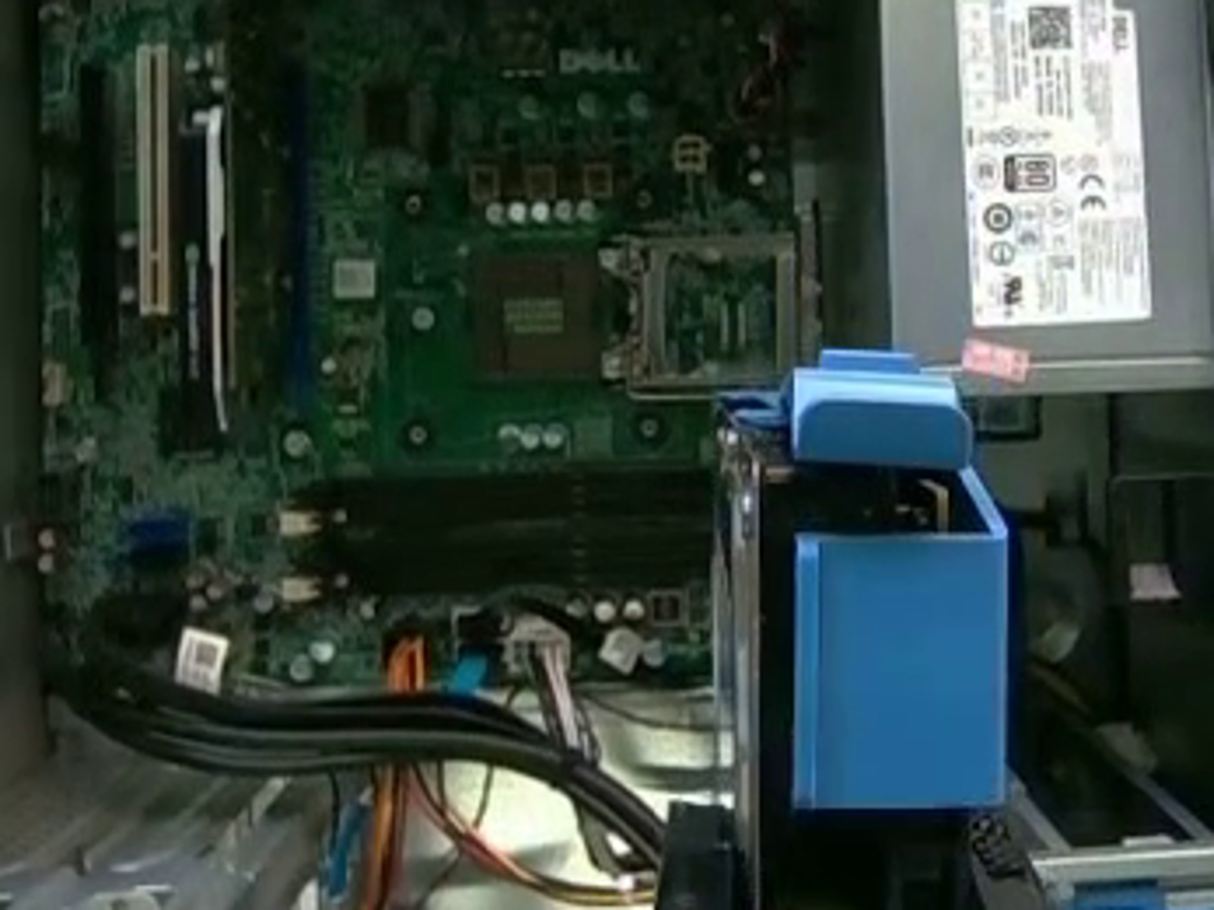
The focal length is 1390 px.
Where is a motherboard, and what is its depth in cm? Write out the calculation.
Pixel: (411, 271)
Edges: (45, 315), (807, 320)
Apparent span = √((807 - 45)² + (320 - 315)²) = 762 px
Physical span ≈ 24.4 cm
Depth = focal length × physical span / apparent span = 1390 × 24.4 / 762 = 44.5 cm
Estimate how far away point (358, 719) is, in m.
0.38
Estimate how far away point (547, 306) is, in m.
0.45
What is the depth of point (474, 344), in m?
0.45
